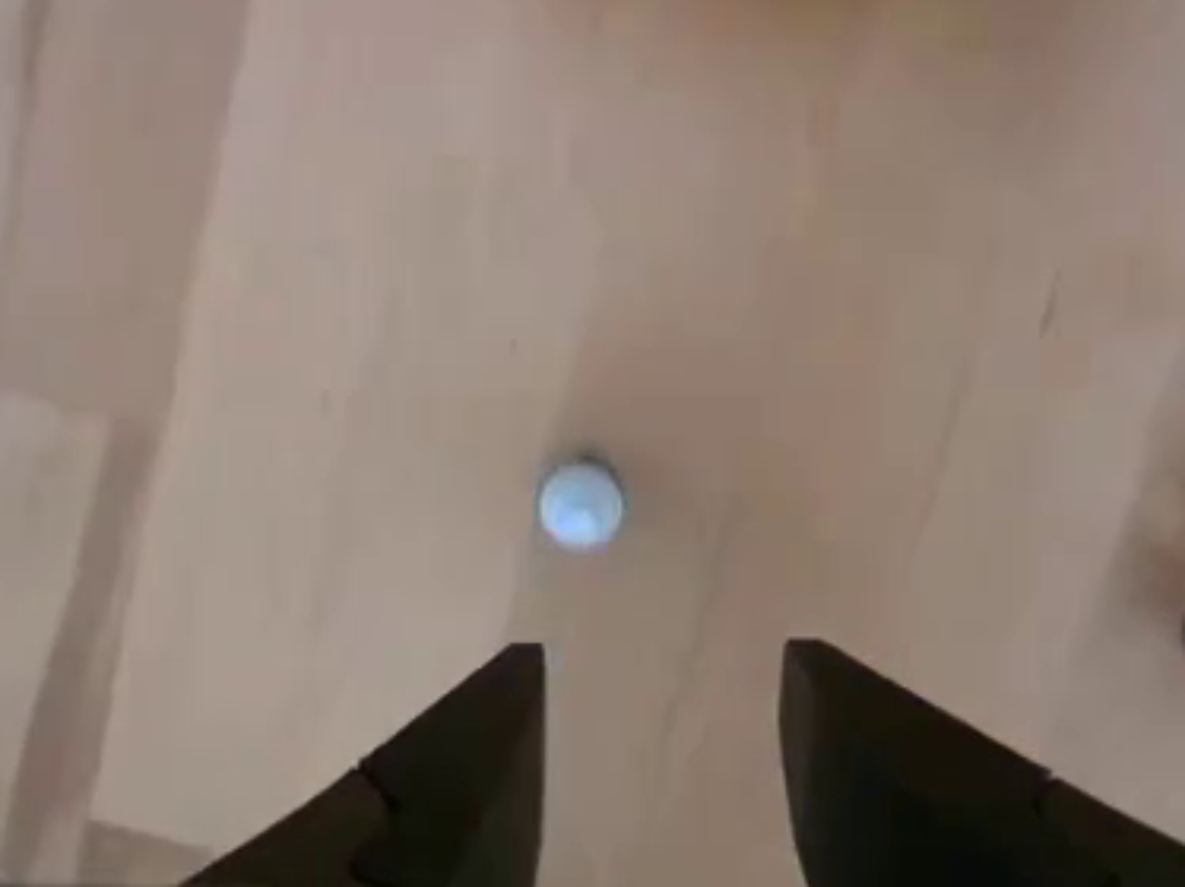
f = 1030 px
Operator: Does the white-capped bottle measure less than 10 millimetres from side to side?
[A] No
[B] Yes
Robot: A
Operator: How far away does the white-capped bottle sit from the point where this was shot?
[A] 501 millimetres
[B] 1034 millimetres
[C] 242 millimetres
Robot: C
